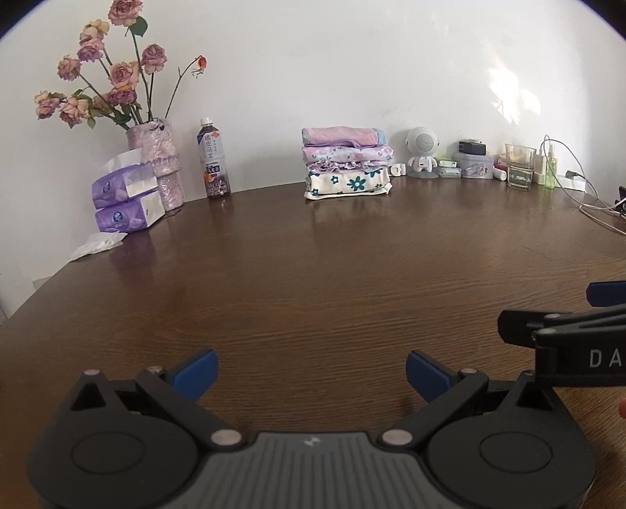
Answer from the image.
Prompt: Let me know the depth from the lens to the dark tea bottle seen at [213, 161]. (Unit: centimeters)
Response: 64.6 cm

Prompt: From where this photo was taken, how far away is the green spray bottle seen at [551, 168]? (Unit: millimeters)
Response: 551 mm

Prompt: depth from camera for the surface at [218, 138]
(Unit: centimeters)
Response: 63.0 cm

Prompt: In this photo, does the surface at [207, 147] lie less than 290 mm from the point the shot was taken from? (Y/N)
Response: N

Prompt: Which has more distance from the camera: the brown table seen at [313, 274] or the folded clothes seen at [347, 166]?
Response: the folded clothes

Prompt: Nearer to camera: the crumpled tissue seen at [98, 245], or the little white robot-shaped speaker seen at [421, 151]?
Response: the crumpled tissue

